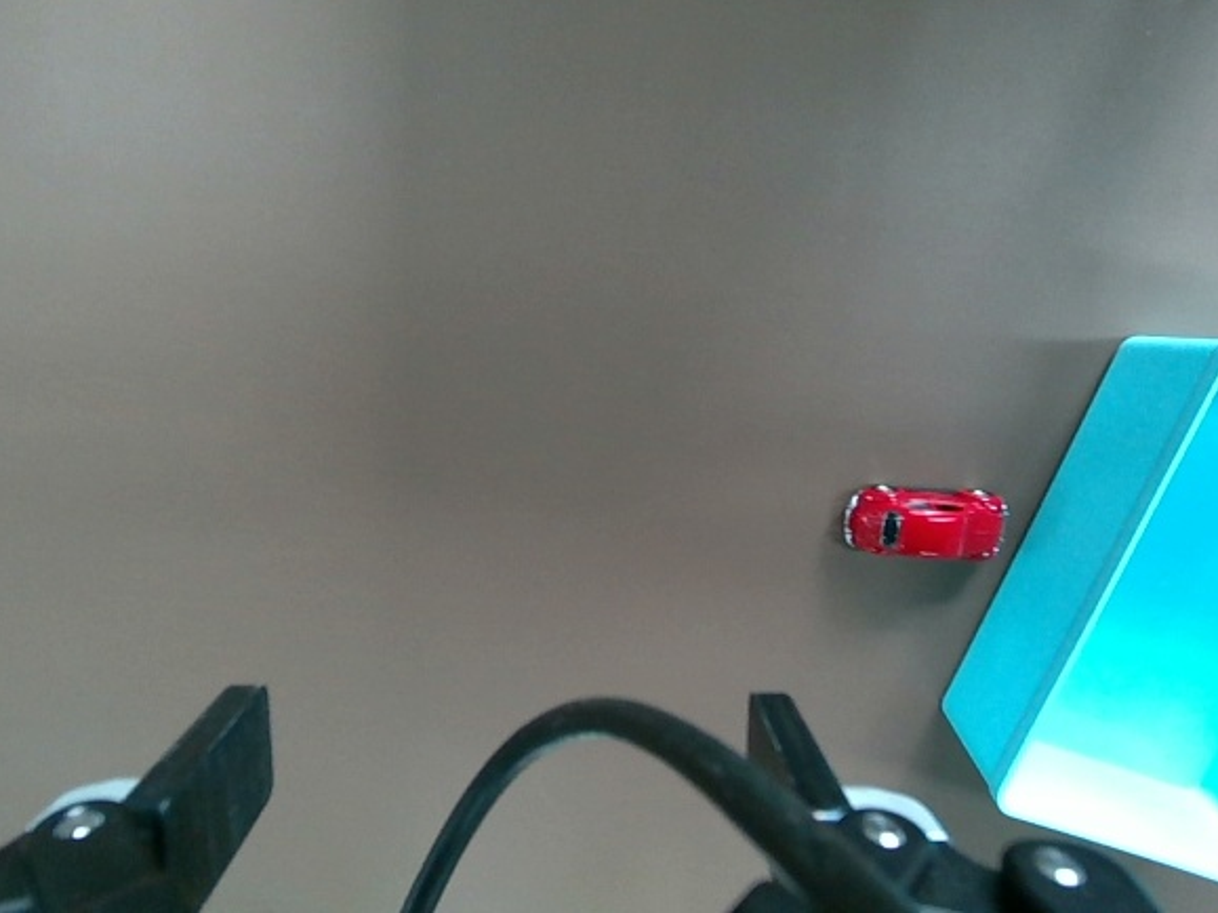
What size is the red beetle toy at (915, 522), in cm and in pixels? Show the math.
Actual span ~ 9.6 cm
Endpoints: (844, 519), (1001, 526)
Span in pixels = sqrt((1001 - 844)**2 + (526 - 519)**2) = 157 px
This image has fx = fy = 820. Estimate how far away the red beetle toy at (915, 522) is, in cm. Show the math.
Depth = focal length * actual span / span in pixels = 820 * 9.6 / 157 = 50.1 cm
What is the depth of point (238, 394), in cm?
52.9
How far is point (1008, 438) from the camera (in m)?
0.54
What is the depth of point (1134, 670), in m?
0.59
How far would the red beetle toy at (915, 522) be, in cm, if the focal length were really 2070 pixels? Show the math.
Depth = focal length * actual span / span in pixels = 2070 * 9.6 / 157 = 126.6 cm
